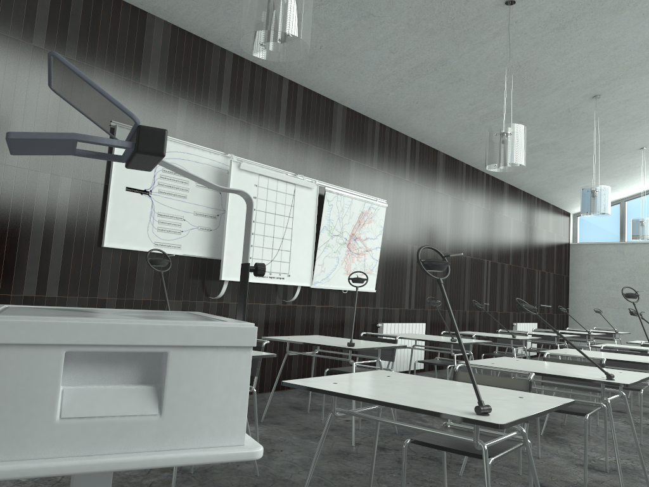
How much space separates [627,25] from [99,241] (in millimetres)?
5790

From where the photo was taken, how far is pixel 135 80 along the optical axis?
4588 millimetres

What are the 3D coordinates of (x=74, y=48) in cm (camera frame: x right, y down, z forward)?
(-188, -146, 422)

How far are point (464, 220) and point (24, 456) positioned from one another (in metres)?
8.49

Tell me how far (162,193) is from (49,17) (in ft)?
4.95

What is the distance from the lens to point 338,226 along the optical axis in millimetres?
6304

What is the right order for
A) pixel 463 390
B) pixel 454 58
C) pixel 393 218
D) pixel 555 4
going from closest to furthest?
pixel 463 390, pixel 555 4, pixel 454 58, pixel 393 218

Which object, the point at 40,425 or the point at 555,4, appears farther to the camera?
the point at 555,4

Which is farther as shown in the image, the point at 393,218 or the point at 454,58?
the point at 393,218

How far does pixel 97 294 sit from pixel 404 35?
3773 mm

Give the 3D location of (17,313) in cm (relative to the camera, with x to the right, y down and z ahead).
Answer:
(-61, 14, 112)

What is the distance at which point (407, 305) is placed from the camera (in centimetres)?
764

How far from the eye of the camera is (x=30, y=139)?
1.20 m

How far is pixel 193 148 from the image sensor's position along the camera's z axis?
4944mm

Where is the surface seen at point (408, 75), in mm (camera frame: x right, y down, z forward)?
(943, -1883, 6314)

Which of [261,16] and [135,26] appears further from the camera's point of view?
[135,26]

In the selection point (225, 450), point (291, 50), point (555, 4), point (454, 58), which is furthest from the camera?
point (454, 58)

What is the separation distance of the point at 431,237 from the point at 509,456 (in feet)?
15.3

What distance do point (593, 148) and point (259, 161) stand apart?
21.1 ft

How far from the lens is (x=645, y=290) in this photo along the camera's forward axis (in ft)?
39.4

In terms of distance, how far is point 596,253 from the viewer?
12724 millimetres

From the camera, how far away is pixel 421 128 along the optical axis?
7616mm

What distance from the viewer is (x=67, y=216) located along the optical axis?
4.10 m
